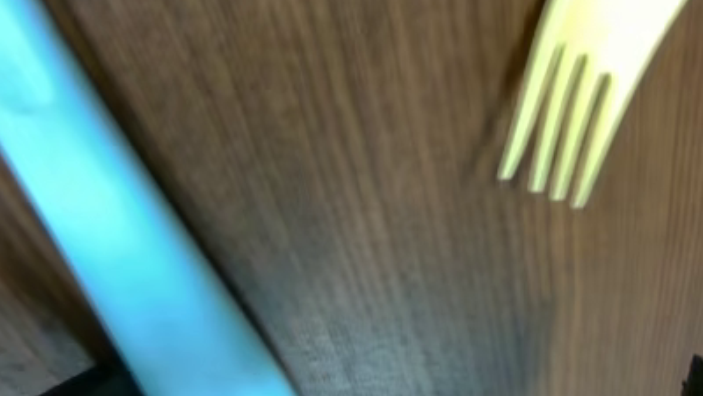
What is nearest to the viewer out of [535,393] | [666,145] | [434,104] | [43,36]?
[43,36]

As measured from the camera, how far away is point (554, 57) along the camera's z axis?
9.1 centimetres

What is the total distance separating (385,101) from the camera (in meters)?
0.09

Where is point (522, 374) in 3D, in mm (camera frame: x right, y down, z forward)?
(41, 42, 133)

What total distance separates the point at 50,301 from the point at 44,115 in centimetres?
3.0

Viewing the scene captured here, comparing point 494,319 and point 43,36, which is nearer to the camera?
point 43,36

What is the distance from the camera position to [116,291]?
8.7cm

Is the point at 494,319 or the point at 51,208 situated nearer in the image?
the point at 51,208

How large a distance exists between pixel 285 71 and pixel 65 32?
28 mm

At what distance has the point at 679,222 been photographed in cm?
12.6

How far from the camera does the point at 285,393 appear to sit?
0.11 meters

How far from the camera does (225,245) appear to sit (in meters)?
0.09

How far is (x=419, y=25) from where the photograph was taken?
86 millimetres

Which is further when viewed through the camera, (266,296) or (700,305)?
(700,305)

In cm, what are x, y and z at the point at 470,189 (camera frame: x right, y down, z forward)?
(2.2, -0.2, 10.3)

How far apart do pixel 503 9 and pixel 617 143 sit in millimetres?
40

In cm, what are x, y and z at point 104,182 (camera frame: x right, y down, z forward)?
(-3.3, -0.2, 8.0)

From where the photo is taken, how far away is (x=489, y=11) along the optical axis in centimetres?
8.8

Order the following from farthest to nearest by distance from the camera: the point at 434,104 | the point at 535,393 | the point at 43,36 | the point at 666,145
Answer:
the point at 535,393 → the point at 666,145 → the point at 434,104 → the point at 43,36

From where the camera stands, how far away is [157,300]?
89mm

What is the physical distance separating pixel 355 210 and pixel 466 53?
0.03m

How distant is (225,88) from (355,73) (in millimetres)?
19

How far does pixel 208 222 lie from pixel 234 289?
0.01 m
